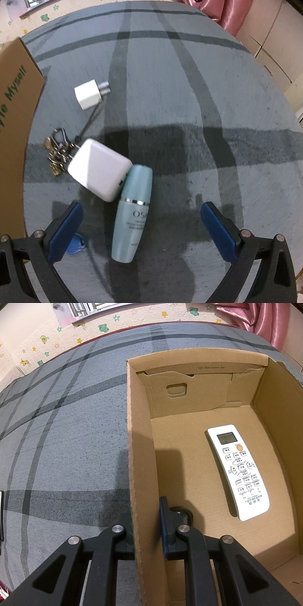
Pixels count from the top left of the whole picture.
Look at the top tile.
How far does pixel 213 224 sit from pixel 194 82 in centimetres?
18.2

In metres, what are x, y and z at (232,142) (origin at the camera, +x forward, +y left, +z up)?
(0.152, -0.097, 0.012)

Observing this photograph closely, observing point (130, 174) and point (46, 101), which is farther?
point (46, 101)

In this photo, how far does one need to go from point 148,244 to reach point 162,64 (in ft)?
0.802

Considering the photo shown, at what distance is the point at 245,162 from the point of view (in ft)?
0.465

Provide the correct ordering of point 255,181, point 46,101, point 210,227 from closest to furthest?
1. point 210,227
2. point 255,181
3. point 46,101

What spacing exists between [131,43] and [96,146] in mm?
240

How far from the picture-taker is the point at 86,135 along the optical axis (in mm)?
150

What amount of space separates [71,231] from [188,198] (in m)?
0.103

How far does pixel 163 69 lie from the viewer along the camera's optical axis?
0.195 metres

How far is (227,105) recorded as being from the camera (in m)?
0.174

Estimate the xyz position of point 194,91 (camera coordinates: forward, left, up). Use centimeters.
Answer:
(17.8, -5.9, 8.2)

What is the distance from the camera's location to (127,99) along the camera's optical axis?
0.554 ft

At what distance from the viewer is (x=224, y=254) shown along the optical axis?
6.3 centimetres

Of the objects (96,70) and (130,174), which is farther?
(96,70)

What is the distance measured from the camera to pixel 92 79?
0.185 meters

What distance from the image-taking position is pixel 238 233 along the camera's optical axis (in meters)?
0.064
